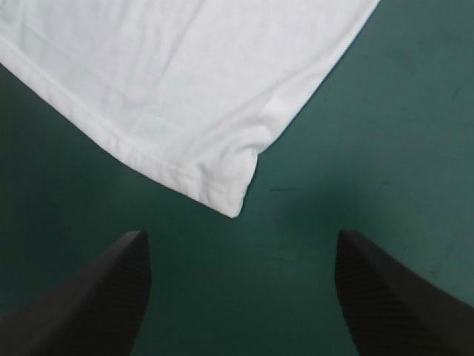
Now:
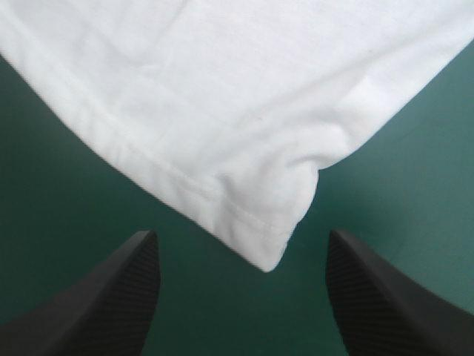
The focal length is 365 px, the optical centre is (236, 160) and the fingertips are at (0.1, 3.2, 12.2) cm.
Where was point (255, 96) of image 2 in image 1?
[214, 115]
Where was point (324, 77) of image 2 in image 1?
[252, 98]
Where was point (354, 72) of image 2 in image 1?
[269, 93]
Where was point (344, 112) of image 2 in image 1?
[265, 117]
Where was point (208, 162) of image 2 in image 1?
[189, 157]
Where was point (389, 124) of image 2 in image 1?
[295, 122]
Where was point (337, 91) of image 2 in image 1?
[260, 106]
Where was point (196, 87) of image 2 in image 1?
[178, 112]
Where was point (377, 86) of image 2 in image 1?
[282, 100]
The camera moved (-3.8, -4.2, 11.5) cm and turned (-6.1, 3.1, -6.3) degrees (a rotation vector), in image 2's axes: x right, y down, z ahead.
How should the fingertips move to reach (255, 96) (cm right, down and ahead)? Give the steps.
Match in image 1: (214, 115)
Lens distortion: small
Without the rotation = (214, 115) rotated by (6.1, -3.1, 6.3) degrees = (201, 71)
Shift in x = 201 − 255 = -54 px
Pixels from centre = 201 − 236 = -35 px
Depth = (focal length × move right − pixels from centre × move ahead) / shift = (365 × (-3.8) − (-35) × 11.5) / (-54) = (-1387 − (-402.5)) / (-54) = -984.5 / (-54) = 18.2 cm
Right of the camera = (x − centre x) × depth / focal length = (255 − 236) × 18.2 / 365 = 0.9 cm
Down from the camera = (y − centre y) × depth / focal length = (96 − 160) × 18.2 / 365 = -3.2 cm
From the fingertips = (right, down, depth) − fingertips = (0.9, -3.2, 18.2) − (0.1, 3.2, 12.2) = (0.8, -6.4, 6.0) cm
Between the fingers? no
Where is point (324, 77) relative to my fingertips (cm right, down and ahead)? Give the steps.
Match in image 1: (252, 98)
Lens distortion: small
Without the rotation = (252, 98) rotated by (6.1, -3.1, 6.3) degrees = (241, 58)
Shift in x = 241 − 324 = -83 px
Pixels from centre = 241 − 236 = 5 px
Depth = (focal length × move right − pixels from centre × move ahead) / shift = (365 × (-3.8) − 5 × 11.5) / (-83) = (-1387 − 57.5) / (-83) = -1444.5 / (-83) = 17.4 cm
Right of the camera = (x − centre x) × depth / focal length = (324 − 236) × 17.4 / 365 = 4.2 cm
Down from the camera = (y − centre y) × depth / focal length = (77 − 160) × 17.4 / 365 = -4.0 cm
From the fingertips = (right, down, depth) − fingertips = (4.2, -4.0, 17.4) − (0.1, 3.2, 12.2) = (4.1, -7.2, 5.2) cm
Between the fingers? no
